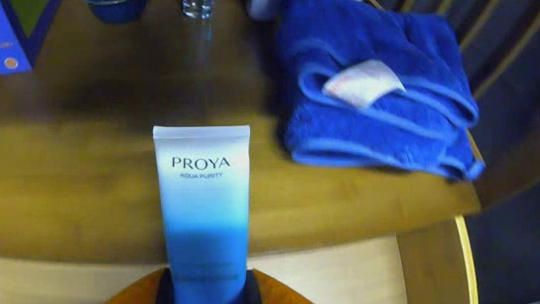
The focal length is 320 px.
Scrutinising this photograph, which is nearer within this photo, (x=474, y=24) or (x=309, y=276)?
(x=474, y=24)

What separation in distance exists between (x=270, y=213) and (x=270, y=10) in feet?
0.757

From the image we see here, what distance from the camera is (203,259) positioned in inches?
4.61

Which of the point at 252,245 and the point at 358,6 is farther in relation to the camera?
the point at 358,6

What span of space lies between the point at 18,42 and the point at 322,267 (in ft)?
1.231

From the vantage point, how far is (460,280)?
246 mm

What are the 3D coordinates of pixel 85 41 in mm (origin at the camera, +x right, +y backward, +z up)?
(-175, -263, 126)

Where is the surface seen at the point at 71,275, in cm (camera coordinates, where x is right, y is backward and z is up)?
(-18.5, -25.0, -14.0)

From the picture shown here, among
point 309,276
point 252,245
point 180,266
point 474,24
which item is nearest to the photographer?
point 180,266

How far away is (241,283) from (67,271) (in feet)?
0.766

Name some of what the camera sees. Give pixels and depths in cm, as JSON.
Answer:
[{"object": "cosmetic tube", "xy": [203, 225], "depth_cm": 11.4}, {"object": "open drawer", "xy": [67, 294], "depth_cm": 23.9}]

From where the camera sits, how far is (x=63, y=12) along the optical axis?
0.280 m

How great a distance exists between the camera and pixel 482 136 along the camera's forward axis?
0.262 meters

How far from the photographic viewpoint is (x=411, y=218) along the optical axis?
23.4 cm

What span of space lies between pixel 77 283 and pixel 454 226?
36.3 centimetres

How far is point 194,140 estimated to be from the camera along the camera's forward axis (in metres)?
0.106

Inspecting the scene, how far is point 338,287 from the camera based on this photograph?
0.304 metres

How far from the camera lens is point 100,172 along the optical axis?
20.0 centimetres
